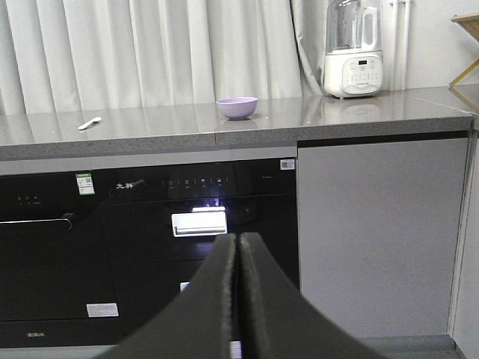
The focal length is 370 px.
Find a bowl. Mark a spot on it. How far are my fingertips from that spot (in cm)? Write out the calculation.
Where the fingertips would meet: pixel (238, 260), depth ~ 12.0 cm
Bowl: pixel (235, 108), depth ~ 113.5 cm
Ahead = object depth - fingertip depth = 113.5 - 12.0 = 101.5 cm
Right of the fingertips ~ -1.0 cm
Down from the fingertips ~ -21.2 cm
Straight-line distance = sqrt(ahead**2 + right**2 + down**2) = sqrt(101.5**2 + (-1.0)**2 + (-21.2)**2) = 103.7 cm
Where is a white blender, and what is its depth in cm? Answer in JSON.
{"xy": [353, 59], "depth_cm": 136.0}
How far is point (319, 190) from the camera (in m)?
1.079
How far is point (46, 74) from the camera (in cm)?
164.7
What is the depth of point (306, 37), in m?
1.574
